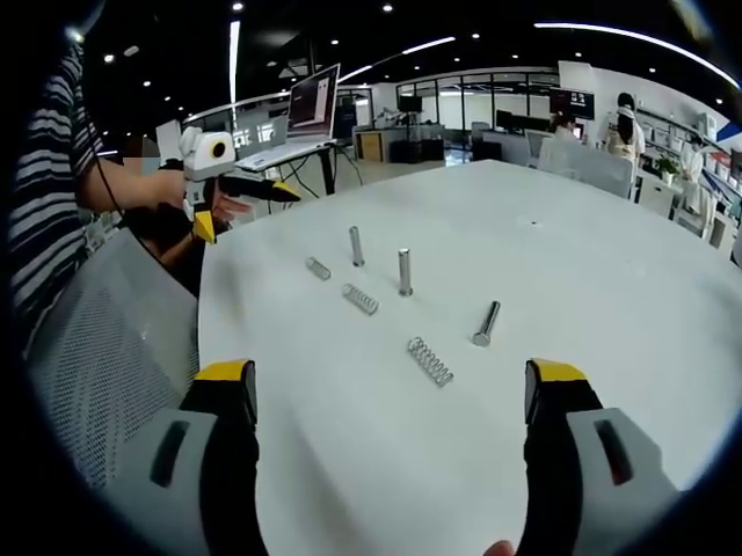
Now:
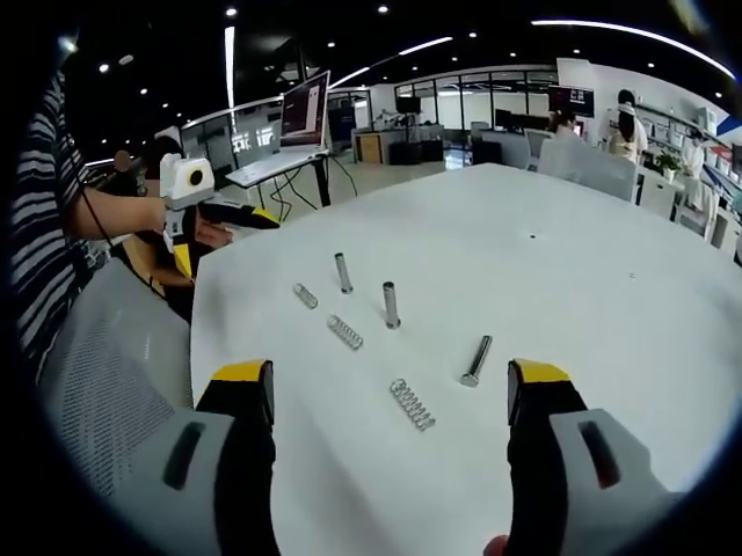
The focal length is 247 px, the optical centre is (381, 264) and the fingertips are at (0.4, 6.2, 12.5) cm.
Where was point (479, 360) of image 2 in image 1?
[489, 321]
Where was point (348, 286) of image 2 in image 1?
[360, 260]
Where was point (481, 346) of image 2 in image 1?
[490, 310]
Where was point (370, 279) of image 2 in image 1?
[381, 255]
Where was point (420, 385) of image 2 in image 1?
[435, 344]
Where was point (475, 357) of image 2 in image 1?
[485, 319]
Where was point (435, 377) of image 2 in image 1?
[449, 336]
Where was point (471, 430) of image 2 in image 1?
[486, 384]
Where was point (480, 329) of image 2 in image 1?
[488, 297]
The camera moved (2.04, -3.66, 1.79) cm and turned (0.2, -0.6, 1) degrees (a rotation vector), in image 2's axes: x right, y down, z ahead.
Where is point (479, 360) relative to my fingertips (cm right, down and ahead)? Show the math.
Match in image 1: (489, 321)
Lens distortion: too large to triangulate
Estimated depth ≈ 22.1 cm
Right of the camera ≈ 9.9 cm
Down from the camera ≈ 9.7 cm
Offset = (right, down, depth) - fingertips = (9.9, 9.7, 22.1) - (0.4, 6.2, 12.5) = (9.5, 3.5, 9.6) cm
Between the fingers? no
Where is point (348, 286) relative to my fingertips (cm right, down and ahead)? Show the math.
Match in image 1: (360, 260)
Lens distortion: small
Corrected for the turn = (360, 260) rotated by (-0.2, 0.6, -1) degrees = (363, 261)
Disparity in y = 261 - 286 = -25 px
Pixels from centre = 261 - 264 = -3 px
Depth = (focal length × move down - pixels from centre × move ahead) / disparity = (247 × (-3.66) - (-3) × 1.79) / (-25) = (-904.02 - (-5.37)) / (-25) = -898.65 / (-25) = 35.9 cm
Right of the camera = (x - centre x) × depth / focal length = (348 - 381) × 35.9 / 247 = -4.8 cm
Down from the camera = (y - centre y) × depth / focal length = (286 - 264) × 35.9 / 247 = 3.2 cm
Offset = (right, down, depth) - fingertips = (-4.8, 3.2, 35.9) - (0.4, 6.2, 12.5) = (-5.2, -3.0, 23.4) cm
Between the fingers? no
